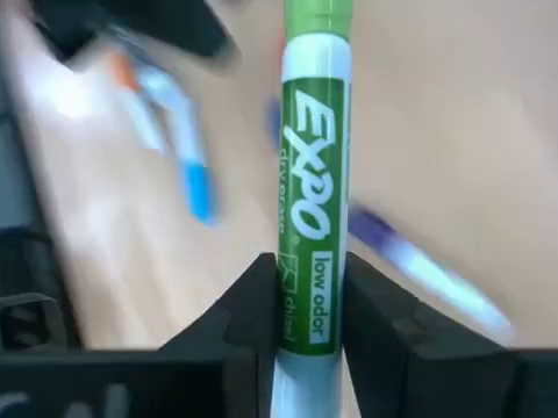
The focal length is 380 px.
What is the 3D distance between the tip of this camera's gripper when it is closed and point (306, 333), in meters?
0.030

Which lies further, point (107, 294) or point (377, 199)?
point (107, 294)

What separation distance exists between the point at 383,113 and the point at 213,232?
0.409 feet

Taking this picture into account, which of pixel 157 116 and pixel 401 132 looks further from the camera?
pixel 157 116

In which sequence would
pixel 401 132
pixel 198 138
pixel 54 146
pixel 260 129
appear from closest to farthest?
pixel 401 132 < pixel 260 129 < pixel 198 138 < pixel 54 146

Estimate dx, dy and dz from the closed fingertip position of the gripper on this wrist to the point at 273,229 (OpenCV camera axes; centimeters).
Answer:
(-1.3, -0.6, 11.2)

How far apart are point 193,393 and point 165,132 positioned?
0.816 ft

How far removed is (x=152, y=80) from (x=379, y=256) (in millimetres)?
199

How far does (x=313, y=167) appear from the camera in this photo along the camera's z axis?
7.9cm

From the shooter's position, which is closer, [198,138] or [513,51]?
[513,51]

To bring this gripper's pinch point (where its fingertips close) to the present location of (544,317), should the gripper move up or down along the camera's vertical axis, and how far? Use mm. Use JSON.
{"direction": "down", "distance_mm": 28}

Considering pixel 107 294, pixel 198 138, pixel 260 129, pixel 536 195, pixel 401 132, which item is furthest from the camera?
pixel 107 294

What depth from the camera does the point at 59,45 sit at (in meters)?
0.182

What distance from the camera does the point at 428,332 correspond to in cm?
6.3

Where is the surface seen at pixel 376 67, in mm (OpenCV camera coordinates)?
(51, -74, 196)

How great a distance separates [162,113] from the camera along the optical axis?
265mm

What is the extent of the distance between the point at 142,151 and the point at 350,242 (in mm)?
166

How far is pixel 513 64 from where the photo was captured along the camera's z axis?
16.8cm

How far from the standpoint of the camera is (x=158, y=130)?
266mm

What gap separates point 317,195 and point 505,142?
0.432ft

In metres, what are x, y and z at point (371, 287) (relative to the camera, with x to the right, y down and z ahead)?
(0.020, 0.017, 0.081)

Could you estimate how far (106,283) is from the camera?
0.945ft

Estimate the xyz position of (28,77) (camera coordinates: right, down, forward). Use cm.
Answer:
(-23.1, -12.1, 34.4)

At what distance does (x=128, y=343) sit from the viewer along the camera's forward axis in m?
0.275

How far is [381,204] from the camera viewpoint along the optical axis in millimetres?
193

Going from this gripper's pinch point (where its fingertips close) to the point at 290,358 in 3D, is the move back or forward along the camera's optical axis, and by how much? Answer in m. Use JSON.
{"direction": "back", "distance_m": 0.028}

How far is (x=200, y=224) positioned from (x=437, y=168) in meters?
0.146
